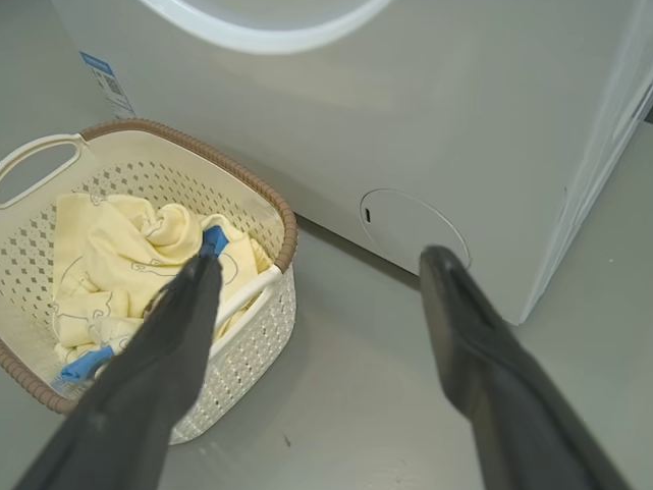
The round cover at pixel 410,225 is how far from the camera? Report lengths in inches. Round it.
Answer: The estimated depth of the round cover at pixel 410,225 from the camera is 17 inches.
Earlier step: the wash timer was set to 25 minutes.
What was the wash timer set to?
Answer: The wash timer was set to 25 minutes.
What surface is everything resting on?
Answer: Floor
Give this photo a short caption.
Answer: Gripper reaching near a laundry basket
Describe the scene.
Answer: A cream basket with a brown rim holds pale yellow fabric with some blue parts. It sits on a grey floor beside a large white appliance with a round panel near its base. Two dark gripper fingers reach in from the bottom of the view.
Which is at less depth: the point at pixel 119,262 or the blue label at pixel 109,84?
Answer: Between the point at pixel 119,262 and the blue label at pixel 109,84, the one more in the foreground is the point at pixel 119,262.
Along the viewing direction, how far away is the washing machine at pixel 434,38? Report lengths in inches. Round it.
Answer: In this image, the depth of the washing machine at pixel 434,38 is roughly 11 inches.
distance camera the spot at 557,306
Report lengths in inches. Round it.
Answer: The spot at 557,306 lies at roughly 19 inches from the camera.
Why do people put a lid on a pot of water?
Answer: To make it boil faster
